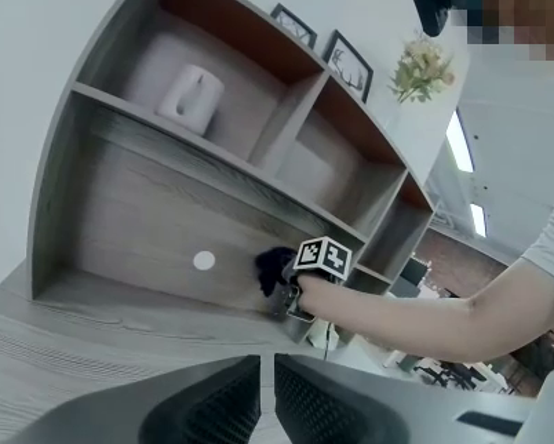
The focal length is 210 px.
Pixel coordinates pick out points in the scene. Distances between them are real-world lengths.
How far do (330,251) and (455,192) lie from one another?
406.3cm

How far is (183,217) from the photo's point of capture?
16.58 inches

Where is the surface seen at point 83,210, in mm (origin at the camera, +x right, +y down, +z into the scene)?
(-379, -34, 320)

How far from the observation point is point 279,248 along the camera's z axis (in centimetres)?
54.4

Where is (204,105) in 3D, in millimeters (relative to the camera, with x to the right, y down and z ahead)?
(-107, -179, 288)

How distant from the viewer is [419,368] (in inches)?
88.66

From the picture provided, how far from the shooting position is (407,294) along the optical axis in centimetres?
216.3

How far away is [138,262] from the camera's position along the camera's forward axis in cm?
39.9

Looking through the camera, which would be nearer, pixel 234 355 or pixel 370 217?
pixel 234 355

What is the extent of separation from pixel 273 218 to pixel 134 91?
1.319 feet

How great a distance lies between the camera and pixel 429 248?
4273 millimetres

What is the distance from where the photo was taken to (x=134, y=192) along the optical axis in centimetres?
36.0

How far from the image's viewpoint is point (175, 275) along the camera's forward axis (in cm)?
44.8

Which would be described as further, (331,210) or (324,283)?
(331,210)

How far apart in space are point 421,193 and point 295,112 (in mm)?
458

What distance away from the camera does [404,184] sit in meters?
0.571

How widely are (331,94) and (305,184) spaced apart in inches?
8.61

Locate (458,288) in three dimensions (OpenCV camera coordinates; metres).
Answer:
(3.905, 1.314, 3.494)

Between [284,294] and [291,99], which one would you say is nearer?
[291,99]

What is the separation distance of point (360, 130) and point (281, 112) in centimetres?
19.1

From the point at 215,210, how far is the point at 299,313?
287 mm

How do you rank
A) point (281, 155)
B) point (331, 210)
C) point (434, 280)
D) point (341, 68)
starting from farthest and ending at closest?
point (434, 280) > point (331, 210) > point (341, 68) > point (281, 155)

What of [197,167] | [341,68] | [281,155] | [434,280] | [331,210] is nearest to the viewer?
[281,155]
